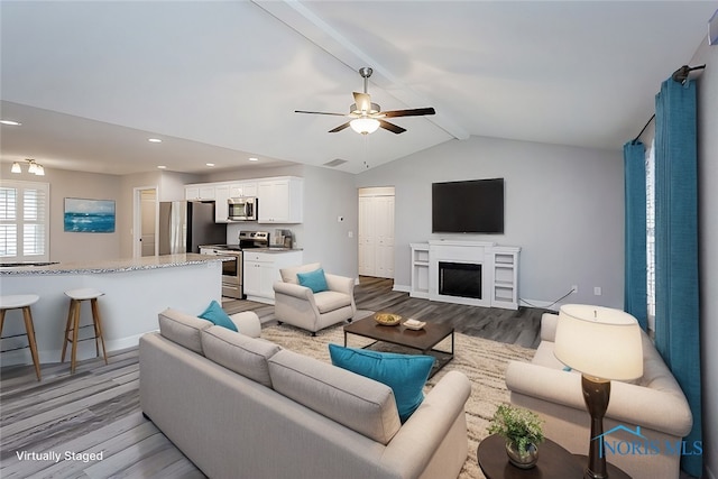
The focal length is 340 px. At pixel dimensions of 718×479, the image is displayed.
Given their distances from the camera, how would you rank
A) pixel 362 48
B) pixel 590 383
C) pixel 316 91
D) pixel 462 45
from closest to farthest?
pixel 590 383, pixel 462 45, pixel 362 48, pixel 316 91

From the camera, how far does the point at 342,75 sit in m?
3.74

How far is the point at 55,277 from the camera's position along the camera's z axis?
3531mm

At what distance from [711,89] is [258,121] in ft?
13.8

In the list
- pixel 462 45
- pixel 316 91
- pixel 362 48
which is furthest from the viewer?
pixel 316 91

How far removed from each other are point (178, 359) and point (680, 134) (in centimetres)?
327

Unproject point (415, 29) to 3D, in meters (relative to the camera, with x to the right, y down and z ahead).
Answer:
(0.44, -1.63, 2.64)

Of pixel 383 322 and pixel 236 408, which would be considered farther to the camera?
pixel 383 322

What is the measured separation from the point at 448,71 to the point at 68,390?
446 cm

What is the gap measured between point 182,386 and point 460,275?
5.06m

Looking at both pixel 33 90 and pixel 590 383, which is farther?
pixel 33 90

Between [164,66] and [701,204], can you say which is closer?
[701,204]

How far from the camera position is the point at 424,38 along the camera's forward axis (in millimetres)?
2756

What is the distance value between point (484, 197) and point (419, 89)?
9.26 feet

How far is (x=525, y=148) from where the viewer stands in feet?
19.0

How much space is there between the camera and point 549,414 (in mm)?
1892

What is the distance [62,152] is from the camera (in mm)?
5297

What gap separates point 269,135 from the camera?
486 centimetres

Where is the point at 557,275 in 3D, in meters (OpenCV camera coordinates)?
(3.27, 0.59, 5.60)

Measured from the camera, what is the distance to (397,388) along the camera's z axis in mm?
1517

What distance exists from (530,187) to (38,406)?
6617mm

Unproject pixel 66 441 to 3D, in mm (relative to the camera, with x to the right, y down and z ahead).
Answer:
(-1907, 1318, 2213)

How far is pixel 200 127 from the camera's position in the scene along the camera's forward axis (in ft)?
14.0
